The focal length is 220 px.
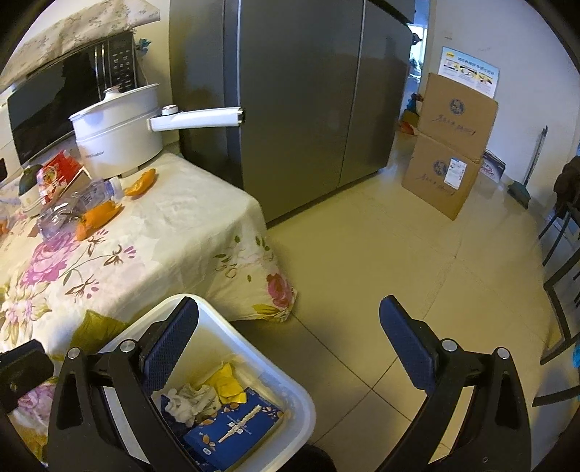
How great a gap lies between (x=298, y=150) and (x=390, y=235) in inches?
16.92

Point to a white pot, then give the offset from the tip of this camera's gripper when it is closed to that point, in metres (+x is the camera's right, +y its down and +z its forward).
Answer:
(116, 131), offset (-0.339, -0.242, 0.169)

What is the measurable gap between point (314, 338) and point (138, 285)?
0.392 m

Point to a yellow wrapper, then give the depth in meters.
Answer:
(228,381), 0.356 meters

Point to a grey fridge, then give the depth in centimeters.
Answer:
[290, 90], 44.2 centimeters

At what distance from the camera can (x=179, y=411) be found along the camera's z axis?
0.847 ft

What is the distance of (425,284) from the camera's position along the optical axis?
0.584 m

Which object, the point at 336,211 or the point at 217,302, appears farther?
the point at 336,211

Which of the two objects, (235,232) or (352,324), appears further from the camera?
(352,324)

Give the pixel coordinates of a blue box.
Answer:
(232, 428)

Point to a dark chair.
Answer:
(563, 268)

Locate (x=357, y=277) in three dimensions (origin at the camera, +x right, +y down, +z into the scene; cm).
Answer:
(18.8, 11.1, 59.9)

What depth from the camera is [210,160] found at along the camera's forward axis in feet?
2.023

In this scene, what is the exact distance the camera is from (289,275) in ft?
1.945

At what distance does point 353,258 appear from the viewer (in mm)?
649

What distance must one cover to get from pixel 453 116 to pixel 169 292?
41.79 inches

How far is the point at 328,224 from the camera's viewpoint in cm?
75.0

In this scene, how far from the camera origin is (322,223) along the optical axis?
752 mm

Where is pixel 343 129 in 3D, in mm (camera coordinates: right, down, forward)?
(176, -354, 657)

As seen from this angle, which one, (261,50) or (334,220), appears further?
(334,220)

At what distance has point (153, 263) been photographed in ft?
0.714

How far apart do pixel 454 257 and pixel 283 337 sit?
67.8cm

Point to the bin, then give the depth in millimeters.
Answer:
(253, 348), 207 millimeters
